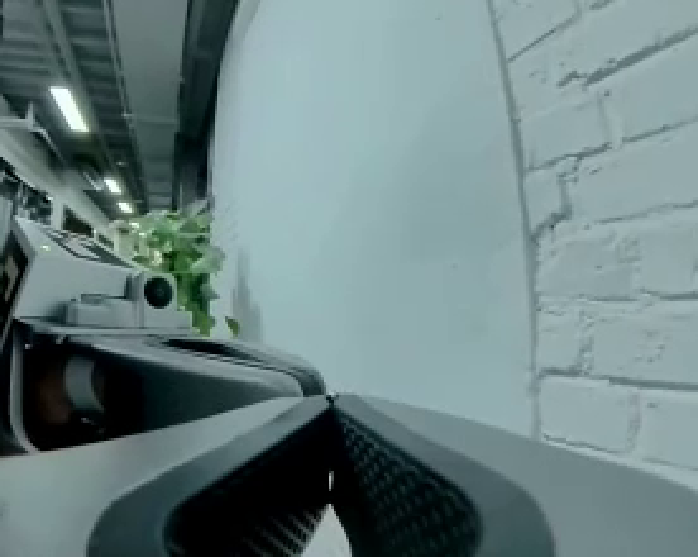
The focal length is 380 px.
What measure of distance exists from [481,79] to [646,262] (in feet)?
0.855

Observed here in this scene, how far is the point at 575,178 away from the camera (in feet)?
0.965

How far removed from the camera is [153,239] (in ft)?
4.573

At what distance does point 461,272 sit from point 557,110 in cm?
20.3

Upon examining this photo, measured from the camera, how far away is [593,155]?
0.907 feet

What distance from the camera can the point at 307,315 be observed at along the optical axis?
901mm

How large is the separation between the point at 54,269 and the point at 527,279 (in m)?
0.365

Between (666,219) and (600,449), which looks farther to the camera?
(600,449)

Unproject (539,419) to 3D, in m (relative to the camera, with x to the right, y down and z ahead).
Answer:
(0.180, 0.137, 0.340)

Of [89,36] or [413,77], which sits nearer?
[413,77]

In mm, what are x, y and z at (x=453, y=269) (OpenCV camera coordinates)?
(123, -9, 443)

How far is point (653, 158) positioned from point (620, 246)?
72mm

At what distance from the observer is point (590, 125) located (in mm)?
275

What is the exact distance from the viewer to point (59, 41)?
2.462 meters

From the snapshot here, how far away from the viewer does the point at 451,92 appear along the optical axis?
0.424m

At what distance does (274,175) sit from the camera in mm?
1183

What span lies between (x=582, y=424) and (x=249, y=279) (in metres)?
1.359

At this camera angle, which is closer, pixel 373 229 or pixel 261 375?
pixel 261 375

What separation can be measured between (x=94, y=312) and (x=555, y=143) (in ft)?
1.207

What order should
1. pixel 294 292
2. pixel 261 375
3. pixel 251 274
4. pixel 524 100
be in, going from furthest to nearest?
pixel 251 274 → pixel 294 292 → pixel 524 100 → pixel 261 375

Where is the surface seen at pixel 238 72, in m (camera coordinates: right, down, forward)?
(-0.652, -1.196, 1.984)

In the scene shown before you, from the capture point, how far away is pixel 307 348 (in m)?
0.915

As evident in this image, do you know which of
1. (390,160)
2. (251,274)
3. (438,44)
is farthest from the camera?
(251,274)
